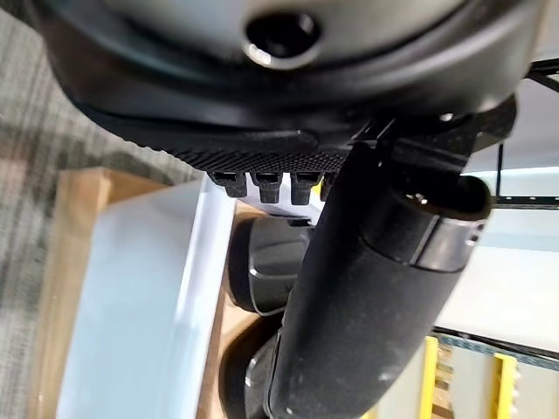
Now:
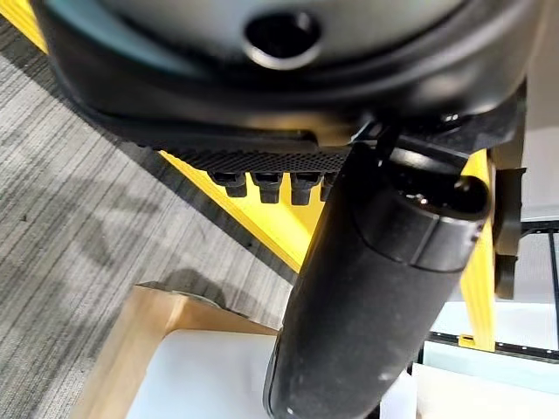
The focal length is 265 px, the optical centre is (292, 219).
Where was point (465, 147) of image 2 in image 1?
on the gripper
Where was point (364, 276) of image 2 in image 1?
on the gripper
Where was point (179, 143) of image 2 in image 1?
on the gripper
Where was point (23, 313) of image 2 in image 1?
out of view
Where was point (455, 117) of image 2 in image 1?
on the gripper
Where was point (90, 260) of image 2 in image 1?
out of view
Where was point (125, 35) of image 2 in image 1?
on the gripper
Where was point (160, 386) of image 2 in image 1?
[102, 250]
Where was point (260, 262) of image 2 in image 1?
hidden
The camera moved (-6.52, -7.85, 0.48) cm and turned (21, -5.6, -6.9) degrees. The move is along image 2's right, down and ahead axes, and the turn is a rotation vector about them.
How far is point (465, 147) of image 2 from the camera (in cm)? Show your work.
In image 1: it moves with the camera, so can't triangulate
Depth: about 5.8 cm
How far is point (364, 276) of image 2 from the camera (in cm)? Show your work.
In image 1: it moves with the camera, so can't triangulate
Depth: about 6.6 cm
